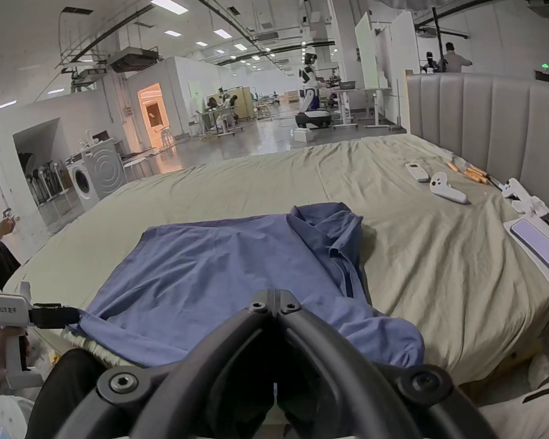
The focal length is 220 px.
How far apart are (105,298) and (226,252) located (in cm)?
31.3

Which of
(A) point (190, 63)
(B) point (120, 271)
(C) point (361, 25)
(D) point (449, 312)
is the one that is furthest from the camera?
(A) point (190, 63)

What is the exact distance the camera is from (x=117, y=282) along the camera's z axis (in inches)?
17.08

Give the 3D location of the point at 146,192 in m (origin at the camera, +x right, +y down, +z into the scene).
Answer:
(-0.674, -0.129, 1.021)

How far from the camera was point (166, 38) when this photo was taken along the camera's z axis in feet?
17.135

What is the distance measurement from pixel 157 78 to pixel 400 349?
8.391 metres

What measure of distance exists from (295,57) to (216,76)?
2.837m

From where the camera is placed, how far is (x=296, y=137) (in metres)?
3.333

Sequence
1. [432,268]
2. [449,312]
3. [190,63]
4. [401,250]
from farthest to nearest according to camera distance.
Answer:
[190,63]
[401,250]
[432,268]
[449,312]

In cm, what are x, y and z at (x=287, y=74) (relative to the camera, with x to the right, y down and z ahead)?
(43.4, -475.6, 617.8)

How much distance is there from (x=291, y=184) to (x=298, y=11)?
26.731 ft

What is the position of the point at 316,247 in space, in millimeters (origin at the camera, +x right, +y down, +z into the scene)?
(82, 57, 426)

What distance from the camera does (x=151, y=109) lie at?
634.5 centimetres

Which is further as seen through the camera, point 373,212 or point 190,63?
point 190,63

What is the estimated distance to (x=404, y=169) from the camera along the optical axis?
691 millimetres

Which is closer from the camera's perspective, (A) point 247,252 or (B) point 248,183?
(A) point 247,252

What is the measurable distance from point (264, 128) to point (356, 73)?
115.54 inches

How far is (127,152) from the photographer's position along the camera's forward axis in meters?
6.337

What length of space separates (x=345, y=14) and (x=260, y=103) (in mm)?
3898

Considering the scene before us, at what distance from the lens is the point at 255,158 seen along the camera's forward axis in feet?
3.746

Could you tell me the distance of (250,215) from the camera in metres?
0.622

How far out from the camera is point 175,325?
32.9cm

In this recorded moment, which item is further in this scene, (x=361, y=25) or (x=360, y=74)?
(x=360, y=74)
